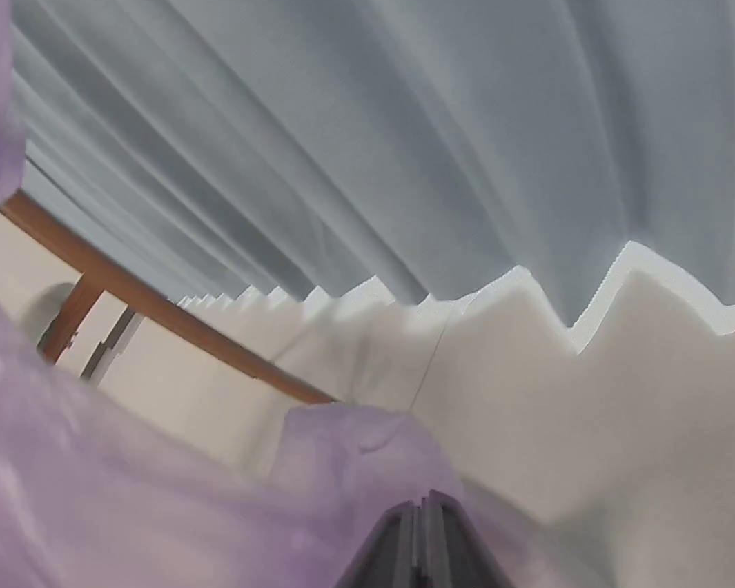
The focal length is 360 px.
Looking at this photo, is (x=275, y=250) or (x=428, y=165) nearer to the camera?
(x=428, y=165)

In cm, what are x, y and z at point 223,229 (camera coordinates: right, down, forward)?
(-27.2, -12.2, 66.1)

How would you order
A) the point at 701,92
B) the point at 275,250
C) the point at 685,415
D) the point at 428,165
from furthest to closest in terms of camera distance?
1. the point at 275,250
2. the point at 428,165
3. the point at 685,415
4. the point at 701,92

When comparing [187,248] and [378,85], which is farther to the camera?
[187,248]

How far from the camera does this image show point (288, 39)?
0.289m

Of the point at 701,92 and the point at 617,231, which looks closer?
the point at 701,92

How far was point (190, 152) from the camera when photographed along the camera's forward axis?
0.501 metres

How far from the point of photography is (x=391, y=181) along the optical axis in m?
0.390

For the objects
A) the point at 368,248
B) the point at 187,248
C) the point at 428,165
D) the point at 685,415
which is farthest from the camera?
the point at 187,248

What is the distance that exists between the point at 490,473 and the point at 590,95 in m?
0.371

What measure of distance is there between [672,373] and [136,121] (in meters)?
0.804

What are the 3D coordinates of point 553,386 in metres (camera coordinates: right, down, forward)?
(0.200, 0.100, 0.343)

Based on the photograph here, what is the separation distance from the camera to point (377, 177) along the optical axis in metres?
0.389

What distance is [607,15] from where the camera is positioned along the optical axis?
194 millimetres

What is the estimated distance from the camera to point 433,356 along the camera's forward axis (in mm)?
490

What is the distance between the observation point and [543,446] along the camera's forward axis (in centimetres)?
31.2

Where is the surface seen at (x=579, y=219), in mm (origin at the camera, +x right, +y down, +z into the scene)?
(183, -68, 275)

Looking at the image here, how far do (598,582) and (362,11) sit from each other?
539mm

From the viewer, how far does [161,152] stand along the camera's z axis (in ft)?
1.822

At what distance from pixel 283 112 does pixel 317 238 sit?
11.03 inches

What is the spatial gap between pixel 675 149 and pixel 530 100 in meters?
0.153

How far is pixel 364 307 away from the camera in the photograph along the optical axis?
0.679 meters

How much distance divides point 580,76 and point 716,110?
0.107 meters
